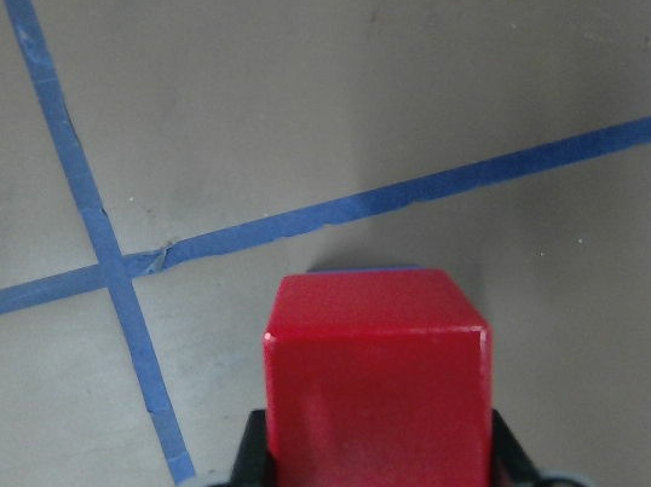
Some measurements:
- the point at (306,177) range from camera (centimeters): 21.7
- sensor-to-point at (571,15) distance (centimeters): 20.3
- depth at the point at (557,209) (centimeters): 21.8
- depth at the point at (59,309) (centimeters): 23.0
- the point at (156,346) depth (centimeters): 23.2
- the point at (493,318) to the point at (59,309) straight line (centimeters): 17.6
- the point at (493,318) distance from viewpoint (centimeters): 22.8
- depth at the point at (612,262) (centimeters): 22.2
